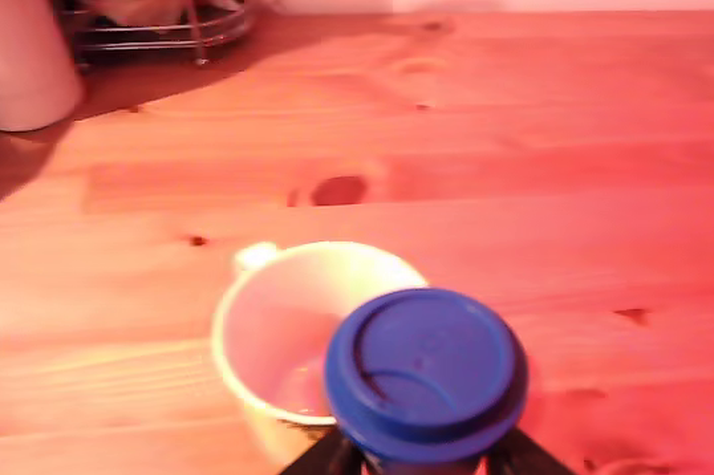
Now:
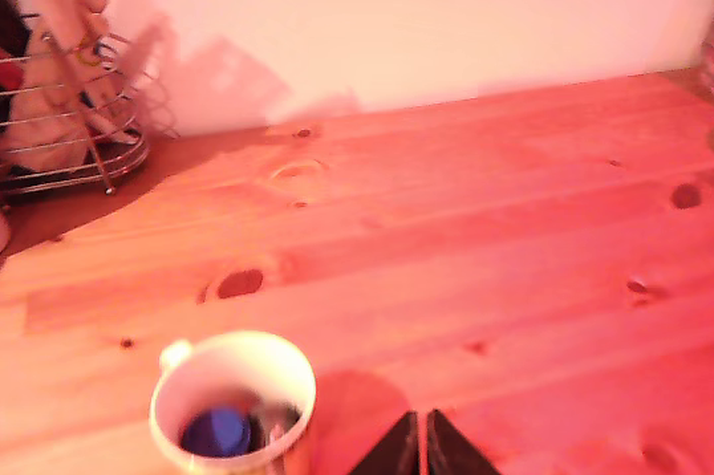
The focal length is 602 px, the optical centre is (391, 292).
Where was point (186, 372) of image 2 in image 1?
[264, 282]
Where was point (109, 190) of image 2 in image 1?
[200, 61]
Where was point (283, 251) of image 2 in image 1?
[395, 159]
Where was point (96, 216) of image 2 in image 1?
[181, 90]
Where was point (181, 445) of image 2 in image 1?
[248, 374]
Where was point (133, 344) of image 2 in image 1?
[205, 243]
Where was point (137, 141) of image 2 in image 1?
[239, 8]
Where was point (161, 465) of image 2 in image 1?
[220, 395]
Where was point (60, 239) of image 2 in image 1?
[137, 110]
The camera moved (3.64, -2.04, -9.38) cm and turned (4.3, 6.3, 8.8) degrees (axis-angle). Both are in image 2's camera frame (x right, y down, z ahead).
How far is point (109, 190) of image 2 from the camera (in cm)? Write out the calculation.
In image 1: (200, 61)
Lens distortion: small
With the camera's turn undone = (200, 61) rotated by (-4.3, -6.3, -8.8) degrees = (99, 140)
Shift in y = 140 - 190 = -50 px
Pixels from centre = 140 - 292 = -152 px
Depth = (focal length * move down - pixels from centre * move ahead) / shift = (602 * (-2.04) - (-152) * (-9.38)) / (-50) = (-1228.08 - 1425.76) / (-50) = -2653.84 / (-50) = 53.1 cm
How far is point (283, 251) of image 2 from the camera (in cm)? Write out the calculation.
In image 1: (395, 159)
Lens distortion: small
With the camera's turn undone = (395, 159) rotated by (-4.3, -6.3, -8.8) degrees = (312, 211)
Shift in y = 211 - 251 = -40 px
Pixels from centre = 211 - 292 = -81 px
Depth = (focal length * move down - pixels from centre * move ahead) / shift = (602 * (-2.04) - (-81) * (-9.38)) / (-40) = (-1228.08 - 759.78) / (-40) = -1987.86 / (-40) = 49.7 cm
